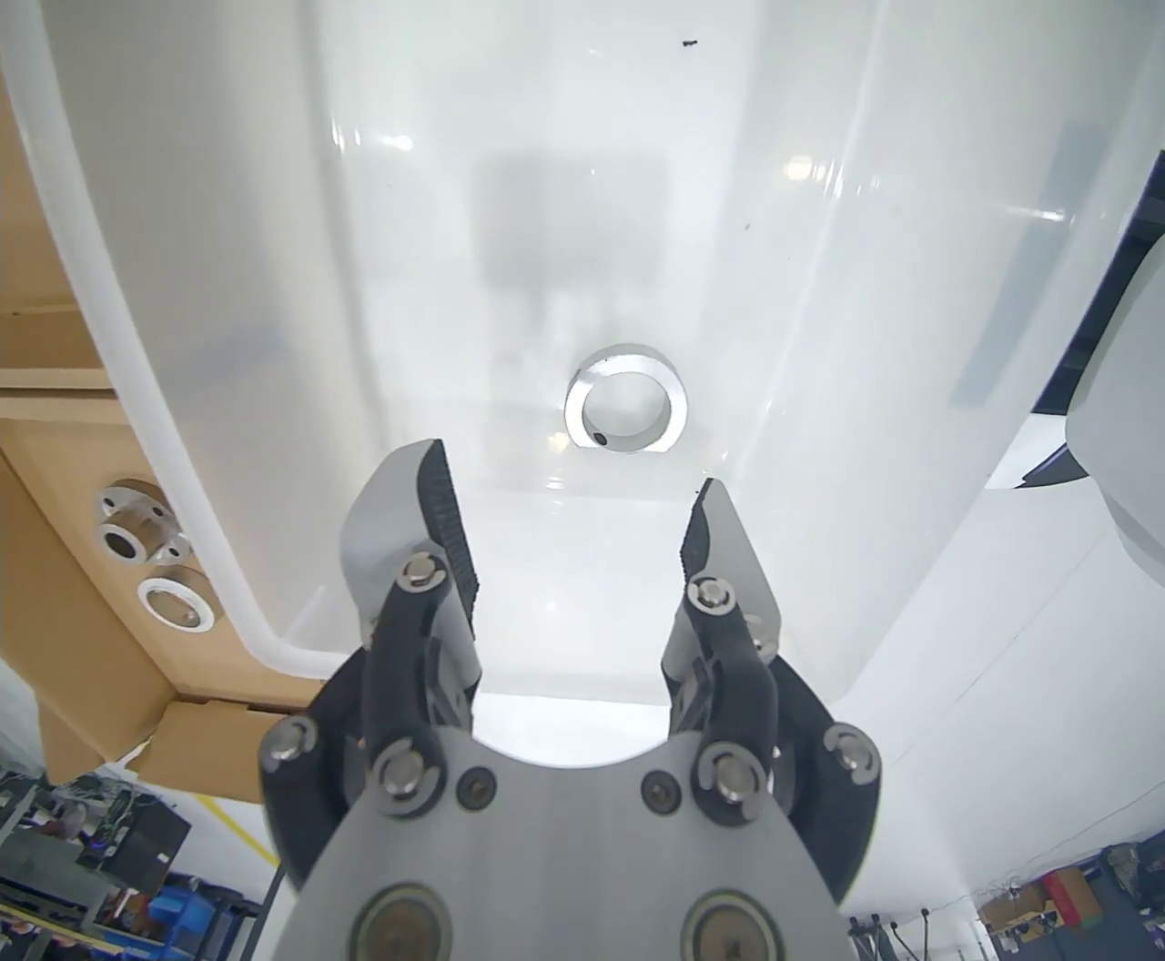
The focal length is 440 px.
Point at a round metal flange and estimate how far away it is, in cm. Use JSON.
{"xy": [624, 359], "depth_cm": 16.4}
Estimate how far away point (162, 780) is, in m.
0.307
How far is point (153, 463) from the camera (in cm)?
10.0
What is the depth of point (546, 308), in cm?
16.9
